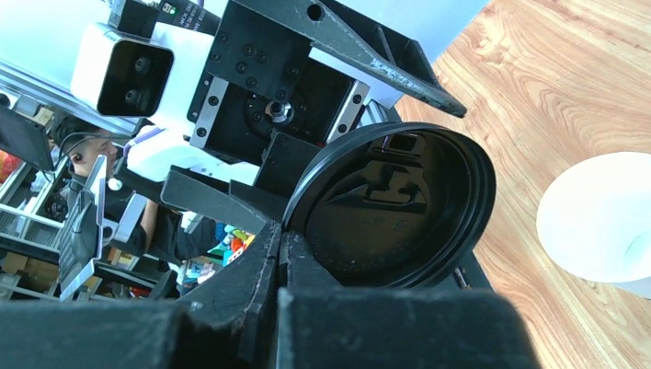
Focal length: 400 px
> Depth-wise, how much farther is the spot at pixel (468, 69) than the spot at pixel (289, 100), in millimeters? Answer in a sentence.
Behind the spot at pixel (289, 100), at a greater camera distance, sits the spot at pixel (468, 69), by 361 millimetres.
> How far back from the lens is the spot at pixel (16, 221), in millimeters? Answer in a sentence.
In this image, the depth of the spot at pixel (16, 221) is roughly 3754 millimetres.
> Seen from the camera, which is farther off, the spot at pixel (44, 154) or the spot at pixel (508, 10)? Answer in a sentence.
Between the spot at pixel (44, 154) and the spot at pixel (508, 10), the more distant from the lens is the spot at pixel (44, 154).
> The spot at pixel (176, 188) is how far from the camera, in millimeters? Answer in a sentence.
From the lens, the spot at pixel (176, 188) is about 219 millimetres away.
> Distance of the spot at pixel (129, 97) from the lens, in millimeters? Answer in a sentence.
The camera depth at the spot at pixel (129, 97) is 202 millimetres.
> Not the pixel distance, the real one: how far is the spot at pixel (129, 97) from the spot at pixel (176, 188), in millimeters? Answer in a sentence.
The direct distance between the spot at pixel (129, 97) and the spot at pixel (176, 188) works out to 55 millimetres.
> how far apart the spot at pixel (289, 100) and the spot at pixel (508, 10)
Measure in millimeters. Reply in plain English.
Straight-line distance, the spot at pixel (289, 100) to the spot at pixel (508, 10): 488 millimetres.
